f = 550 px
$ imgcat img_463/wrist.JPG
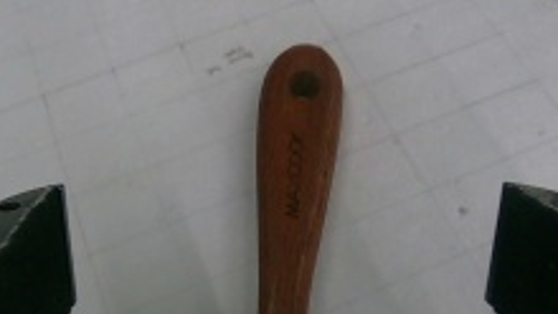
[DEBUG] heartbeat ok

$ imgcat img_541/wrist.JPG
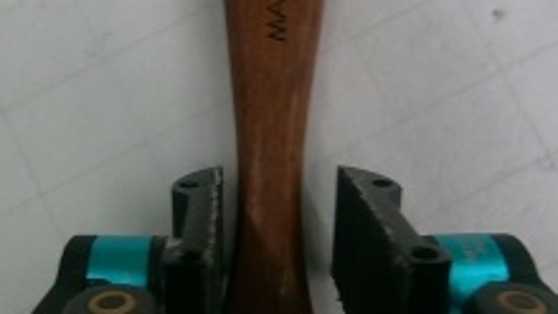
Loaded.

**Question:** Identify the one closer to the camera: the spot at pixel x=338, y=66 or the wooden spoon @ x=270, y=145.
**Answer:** The wooden spoon @ x=270, y=145.

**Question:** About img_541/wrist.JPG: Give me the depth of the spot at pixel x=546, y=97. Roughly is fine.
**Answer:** Around 12 cm.

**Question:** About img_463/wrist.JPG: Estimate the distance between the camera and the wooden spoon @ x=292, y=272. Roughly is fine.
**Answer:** Around 13 cm.

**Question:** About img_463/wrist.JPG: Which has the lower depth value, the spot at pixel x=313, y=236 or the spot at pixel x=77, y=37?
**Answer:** The spot at pixel x=313, y=236.

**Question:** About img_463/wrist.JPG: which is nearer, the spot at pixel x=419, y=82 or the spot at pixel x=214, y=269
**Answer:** The spot at pixel x=214, y=269.

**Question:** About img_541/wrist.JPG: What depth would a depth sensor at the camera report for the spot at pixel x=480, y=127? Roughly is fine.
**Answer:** Around 11 cm.

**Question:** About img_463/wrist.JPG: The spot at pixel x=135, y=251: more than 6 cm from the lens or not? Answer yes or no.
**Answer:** Yes.

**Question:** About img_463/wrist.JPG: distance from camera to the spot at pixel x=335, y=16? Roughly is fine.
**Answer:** Around 19 cm.

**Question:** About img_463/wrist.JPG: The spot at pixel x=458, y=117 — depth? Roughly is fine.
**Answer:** Around 17 cm.

